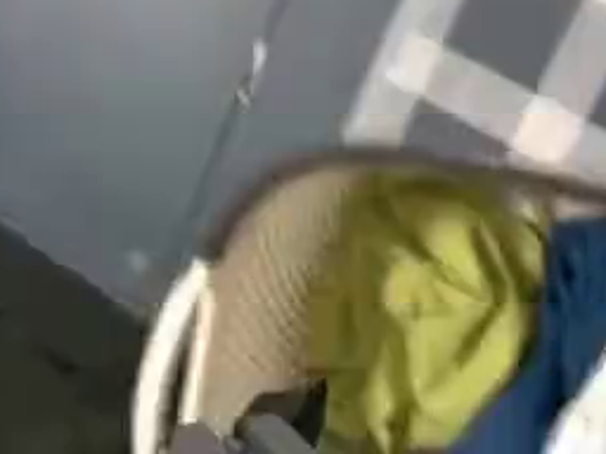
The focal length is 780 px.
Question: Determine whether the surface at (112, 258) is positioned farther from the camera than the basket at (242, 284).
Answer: Yes.

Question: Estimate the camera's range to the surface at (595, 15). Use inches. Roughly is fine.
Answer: 21 in.

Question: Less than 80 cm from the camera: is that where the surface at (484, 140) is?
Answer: Yes.

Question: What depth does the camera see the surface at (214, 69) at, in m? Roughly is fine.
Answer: 0.62 m.

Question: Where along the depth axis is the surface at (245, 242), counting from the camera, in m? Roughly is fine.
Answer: 0.41 m.

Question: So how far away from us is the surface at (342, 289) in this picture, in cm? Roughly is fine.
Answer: 54 cm.

